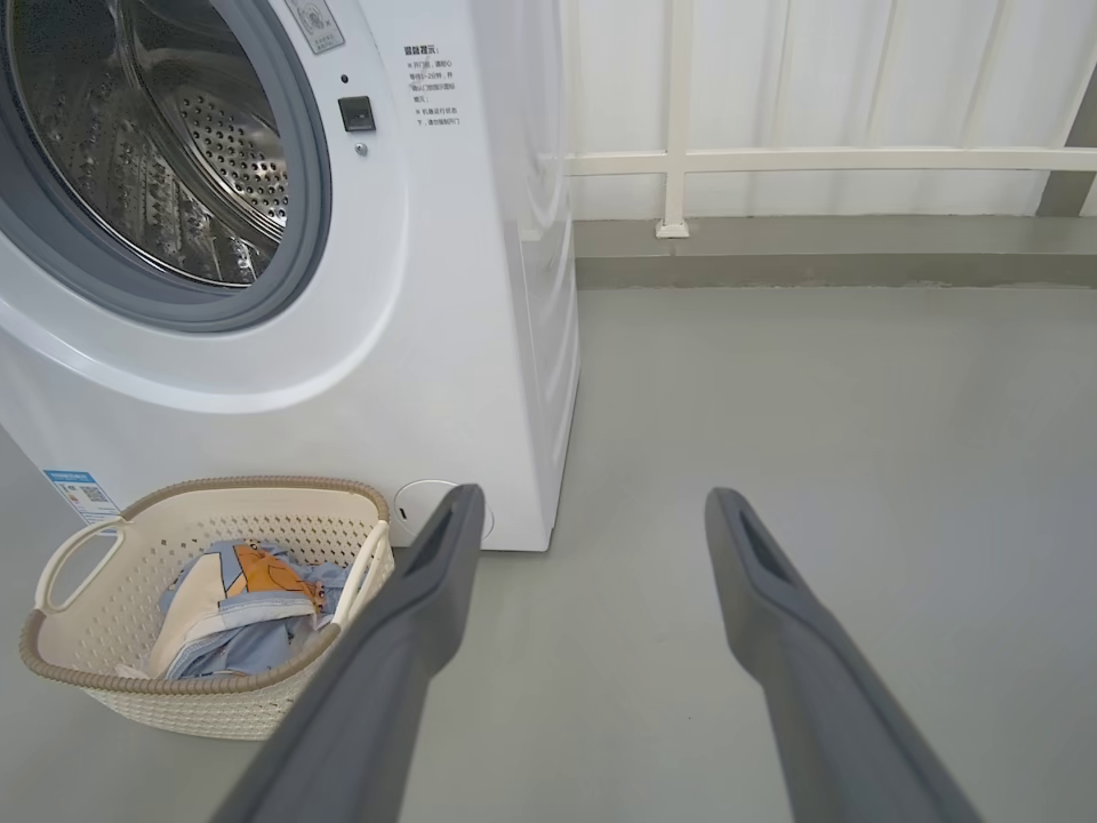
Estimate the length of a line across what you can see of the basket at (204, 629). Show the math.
True size ≈ 23.5 cm
Opposite edges: (197, 733), (216, 479)
Size in the image = √((216 − 197)² + (733 − 479)²) = 255 px
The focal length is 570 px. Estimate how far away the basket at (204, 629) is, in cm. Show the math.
Depth = focal length × true size ÷ size in the image = 570 × 23.5 ÷ 255 = 52.5 cm
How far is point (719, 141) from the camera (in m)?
1.14
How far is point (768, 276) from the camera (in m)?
1.13
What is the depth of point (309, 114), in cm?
37.7
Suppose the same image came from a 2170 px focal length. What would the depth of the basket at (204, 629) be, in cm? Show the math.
Depth = focal length × true size ÷ size in the image = 2170 × 23.5 ÷ 255 = 200.0 cm
